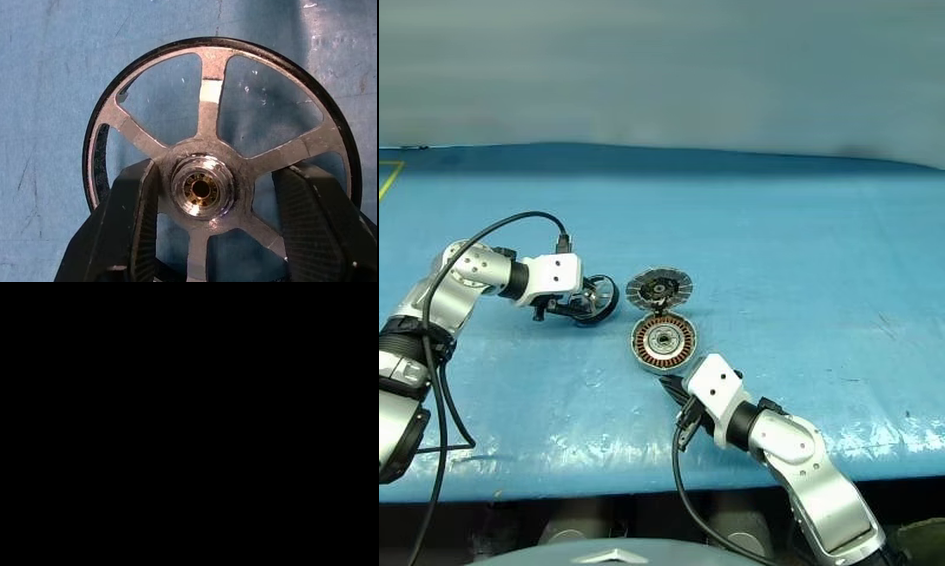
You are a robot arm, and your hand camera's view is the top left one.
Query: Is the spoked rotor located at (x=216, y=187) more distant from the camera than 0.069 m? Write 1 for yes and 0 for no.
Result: 1
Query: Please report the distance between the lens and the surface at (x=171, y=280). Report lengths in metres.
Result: Roughly 0.119 m.
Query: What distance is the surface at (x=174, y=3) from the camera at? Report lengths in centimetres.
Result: Roughly 14.8 cm.
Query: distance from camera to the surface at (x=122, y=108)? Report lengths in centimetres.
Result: Roughly 11.2 cm.
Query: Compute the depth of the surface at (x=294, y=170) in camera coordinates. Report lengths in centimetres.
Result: Roughly 10.0 cm.
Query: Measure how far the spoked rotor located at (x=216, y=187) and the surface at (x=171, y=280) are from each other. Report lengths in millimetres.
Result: Roughly 43 mm.
